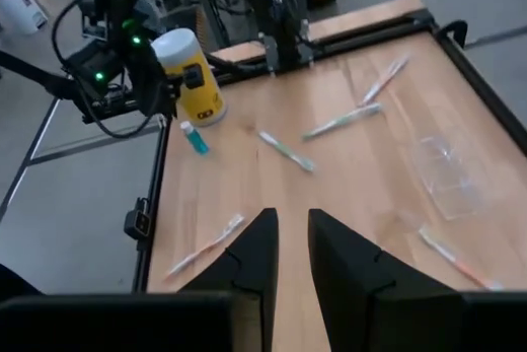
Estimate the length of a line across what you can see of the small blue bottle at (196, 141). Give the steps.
Real size ~ 9.2 cm
Endpoints: (183, 122), (205, 153)
Apparent size = sqrt((205 - 183)**2 + (153 - 122)**2) = 38 px
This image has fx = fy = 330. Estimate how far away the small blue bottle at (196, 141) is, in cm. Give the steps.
Distance = focal length * real size / apparent size = 330 * 9.2 / 38 = 79.9 cm
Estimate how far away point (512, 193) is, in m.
0.537
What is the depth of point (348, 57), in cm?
86.5
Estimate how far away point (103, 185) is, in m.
2.049
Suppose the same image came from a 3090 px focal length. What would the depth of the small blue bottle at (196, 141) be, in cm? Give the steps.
Distance = focal length * real size / apparent size = 3090 * 9.2 / 38 = 748.1 cm
